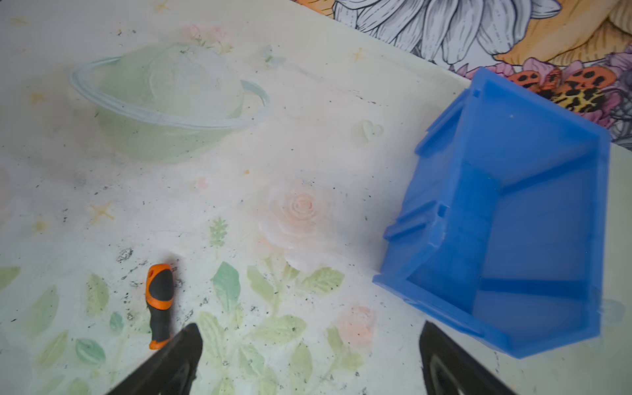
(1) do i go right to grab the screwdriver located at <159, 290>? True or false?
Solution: False
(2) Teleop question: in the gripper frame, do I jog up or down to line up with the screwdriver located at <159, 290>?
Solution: It's down in the gripper's frame.
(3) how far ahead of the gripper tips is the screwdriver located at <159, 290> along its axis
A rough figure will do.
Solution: That'd be 4 in.
